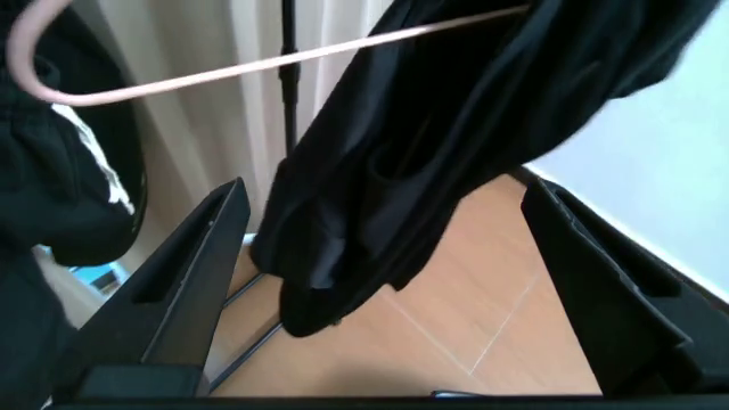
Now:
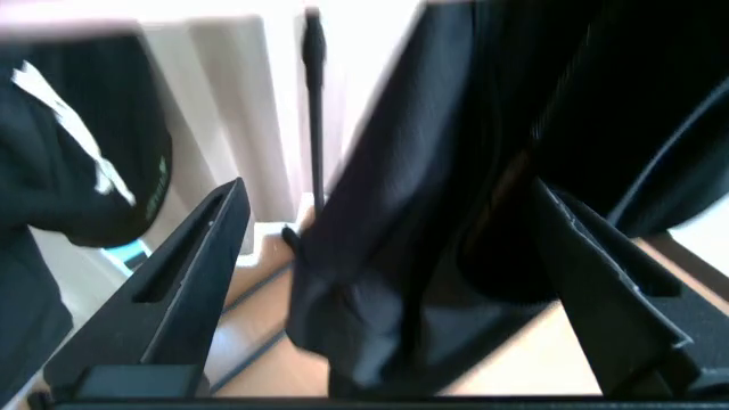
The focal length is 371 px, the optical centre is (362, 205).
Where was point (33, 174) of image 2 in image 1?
[59, 189]
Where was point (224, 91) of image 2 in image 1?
[197, 106]
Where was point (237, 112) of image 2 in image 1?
[209, 125]
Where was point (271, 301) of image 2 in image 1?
[247, 309]
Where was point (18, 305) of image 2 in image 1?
[31, 318]
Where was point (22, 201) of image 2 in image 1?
[49, 214]
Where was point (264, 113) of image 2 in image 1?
[235, 125]
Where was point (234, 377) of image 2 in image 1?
[217, 387]
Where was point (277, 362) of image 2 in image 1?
[259, 367]
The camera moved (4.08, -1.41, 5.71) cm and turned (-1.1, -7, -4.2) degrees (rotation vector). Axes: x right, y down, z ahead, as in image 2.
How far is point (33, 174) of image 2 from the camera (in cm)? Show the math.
Match in image 1: (59, 189)
Lens distortion: small
With the camera's turn undone = (59, 189) rotated by (1.1, 7, 4.2) degrees = (130, 165)
Disparity in x = 130 - 33 = 97 px
Pixels from centre = 130 - 362 = -232 px
Depth = (focal length * move right - pixels from centre * move ahead) / disparity = (371 * 4.08 - (-232) * 5.71) / 97 = (1513.68 - (-1324.72)) / 97 = 2838.4 / 97 = 29.3 cm
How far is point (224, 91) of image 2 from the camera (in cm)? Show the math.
Match in image 1: (197, 106)
Lens distortion: small
With the camera's turn undone = (197, 106) rotated by (1.1, 7, 4.2) degrees = (255, 93)
Disparity in x = 255 - 224 = 31 px
Pixels from centre = 255 - 362 = -107 px
Depth = (focal length * move right - pixels from centre * move ahead) / disparity = (371 * 4.08 - (-107) * 5.71) / 31 = (1513.68 - (-610.97)) / 31 = 2124.65 / 31 = 68.5 cm
